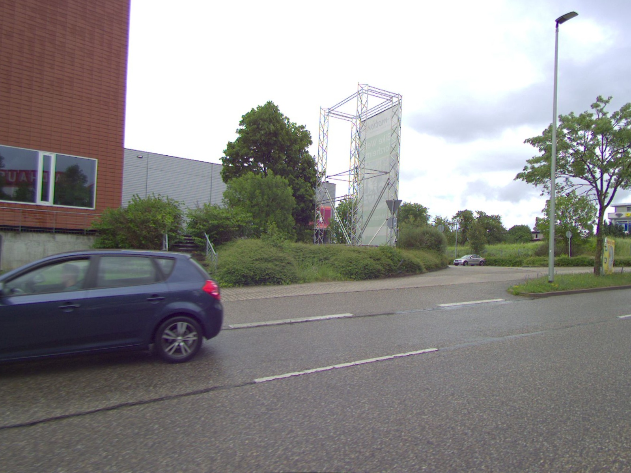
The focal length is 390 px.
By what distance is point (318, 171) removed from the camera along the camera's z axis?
24.8 metres

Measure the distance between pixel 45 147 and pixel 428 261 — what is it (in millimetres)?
20892

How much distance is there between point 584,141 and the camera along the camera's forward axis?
724 inches

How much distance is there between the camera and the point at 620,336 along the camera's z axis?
21.2 feet

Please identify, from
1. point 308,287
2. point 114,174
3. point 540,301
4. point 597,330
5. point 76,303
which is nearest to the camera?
point 76,303

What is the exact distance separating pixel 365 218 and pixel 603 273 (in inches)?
496

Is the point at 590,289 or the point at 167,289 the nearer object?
the point at 167,289

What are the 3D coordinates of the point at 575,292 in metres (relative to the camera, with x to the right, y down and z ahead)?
(8.97, 1.86, 13.42)

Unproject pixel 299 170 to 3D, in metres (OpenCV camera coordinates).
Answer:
(-1.19, -4.55, 27.79)

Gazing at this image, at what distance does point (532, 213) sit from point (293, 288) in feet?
119

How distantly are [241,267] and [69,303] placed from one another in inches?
86.1

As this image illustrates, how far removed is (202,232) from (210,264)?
38.2ft

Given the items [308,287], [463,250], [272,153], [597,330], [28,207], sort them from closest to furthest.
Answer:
[597,330] < [308,287] < [28,207] < [272,153] < [463,250]

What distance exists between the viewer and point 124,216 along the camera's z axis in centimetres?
1678

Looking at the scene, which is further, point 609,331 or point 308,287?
point 308,287

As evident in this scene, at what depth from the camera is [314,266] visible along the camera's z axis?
1582 cm

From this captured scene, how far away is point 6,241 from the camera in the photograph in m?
16.9

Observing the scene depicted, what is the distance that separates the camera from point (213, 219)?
17.3 meters

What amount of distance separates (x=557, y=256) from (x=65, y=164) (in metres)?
38.3

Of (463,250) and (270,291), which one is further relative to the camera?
(463,250)

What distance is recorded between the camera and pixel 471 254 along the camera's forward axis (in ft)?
164

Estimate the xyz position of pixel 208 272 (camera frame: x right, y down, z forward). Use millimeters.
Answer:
(-1840, 602, 6643)

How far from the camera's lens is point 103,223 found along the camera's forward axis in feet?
55.4
